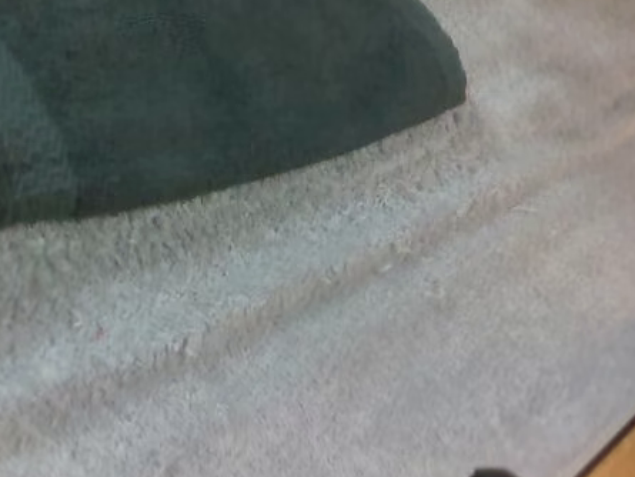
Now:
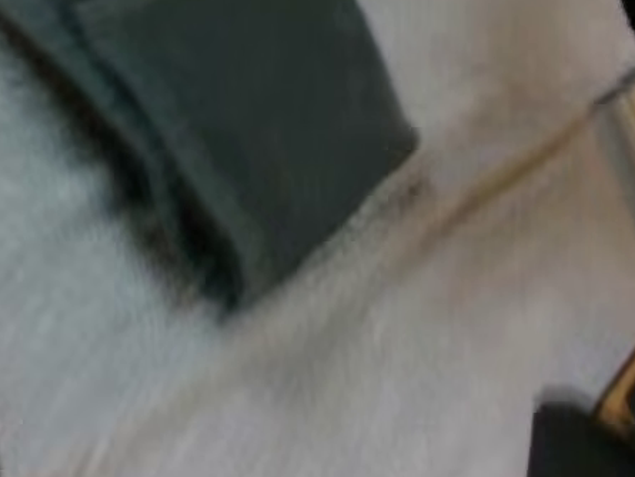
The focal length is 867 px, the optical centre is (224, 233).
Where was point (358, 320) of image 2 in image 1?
[395, 201]
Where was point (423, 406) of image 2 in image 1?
[458, 279]
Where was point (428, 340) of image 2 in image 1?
[464, 224]
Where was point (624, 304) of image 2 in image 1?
out of view
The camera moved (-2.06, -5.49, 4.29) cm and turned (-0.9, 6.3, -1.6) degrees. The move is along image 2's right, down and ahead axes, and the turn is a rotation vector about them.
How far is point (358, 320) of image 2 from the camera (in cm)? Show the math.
In image 1: (395, 201)
Lens distortion: small
Without the rotation = (395, 201) rotated by (0.9, -6.3, 1.6) degrees = (299, 191)
Disparity in y = 191 − 320 = -129 px
Pixels from centre = 191 − 233 = -42 px
Depth = (focal length × move down − pixels from centre × move ahead) ÷ disparity = (867 × (-5.49) − (-42) × 4.29) ÷ (-129) = (-4759.83 − (-180.18)) ÷ (-129) = -4579.65 ÷ (-129) = 35.5 cm
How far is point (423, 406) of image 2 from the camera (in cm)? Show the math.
In image 1: (458, 279)
Lens distortion: small
Without the rotation = (458, 279) rotated by (0.9, -6.3, 1.6) degrees = (357, 269)
Disparity in y = 269 − 406 = -137 px
Pixels from centre = 269 − 233 = 36 px
Depth = (focal length × move down − pixels from centre × move ahead) ÷ disparity = (867 × (-5.49) − 36 × 4.29) ÷ (-137) = (-4759.83 − 154.44) ÷ (-137) = -4914.27 ÷ (-137) = 35.9 cm
